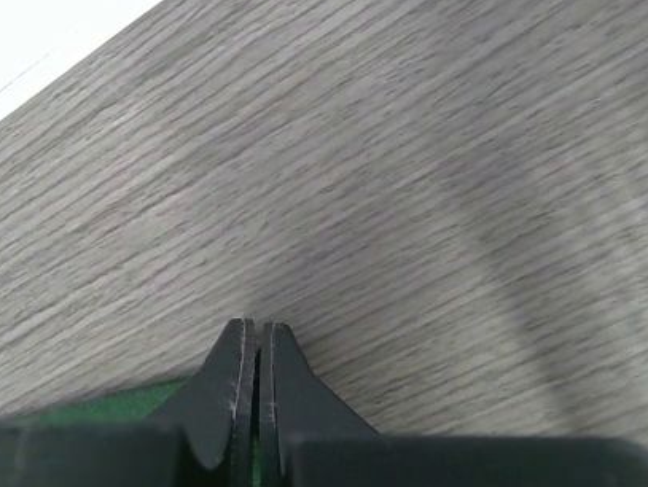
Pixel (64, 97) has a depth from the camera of 0.169 m.
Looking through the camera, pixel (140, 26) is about 0.162 m away.
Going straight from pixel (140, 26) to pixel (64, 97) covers 0.030 m.
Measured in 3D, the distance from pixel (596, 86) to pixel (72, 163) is 0.130 m.
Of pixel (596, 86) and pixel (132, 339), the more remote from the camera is pixel (132, 339).
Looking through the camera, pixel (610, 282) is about 0.132 m away.
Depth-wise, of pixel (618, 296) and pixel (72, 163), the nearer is pixel (618, 296).
